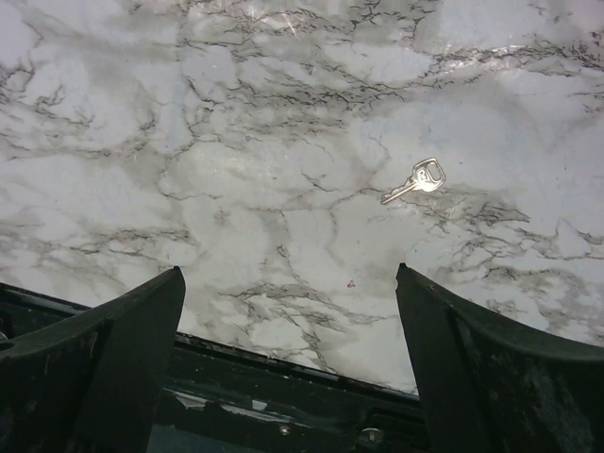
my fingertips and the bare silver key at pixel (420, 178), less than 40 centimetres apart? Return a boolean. True
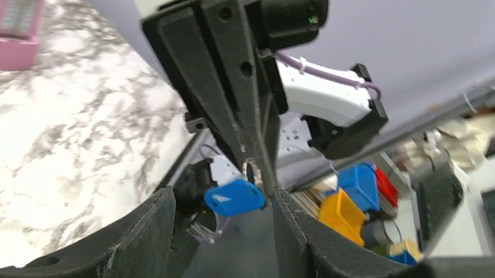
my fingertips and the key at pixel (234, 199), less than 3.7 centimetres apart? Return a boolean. False
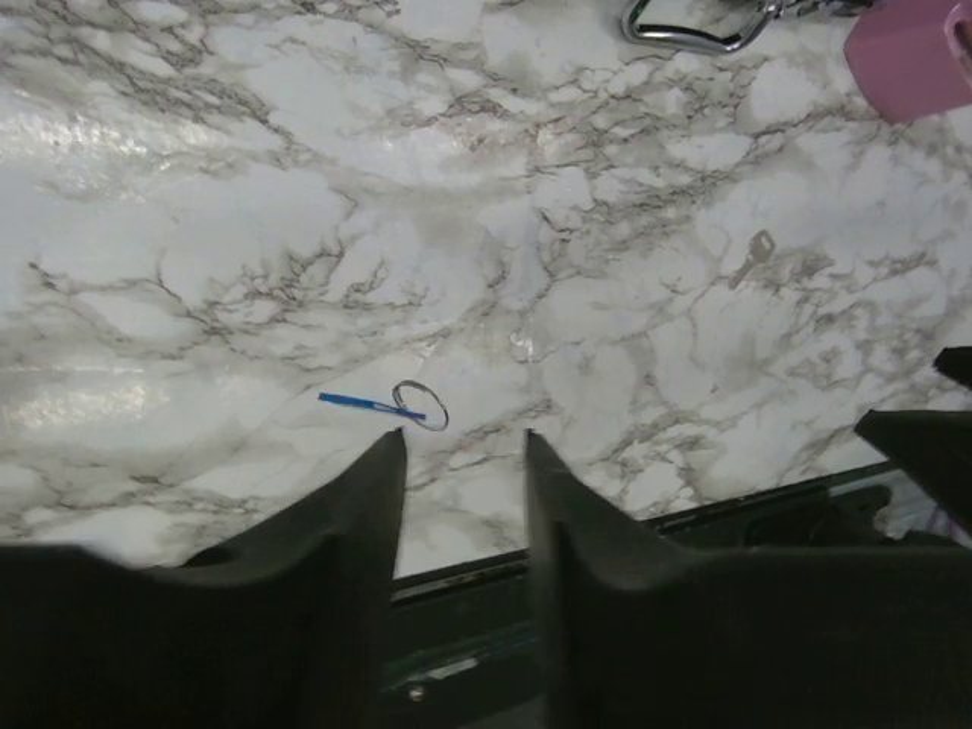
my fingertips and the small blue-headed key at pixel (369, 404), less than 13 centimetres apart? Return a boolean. False
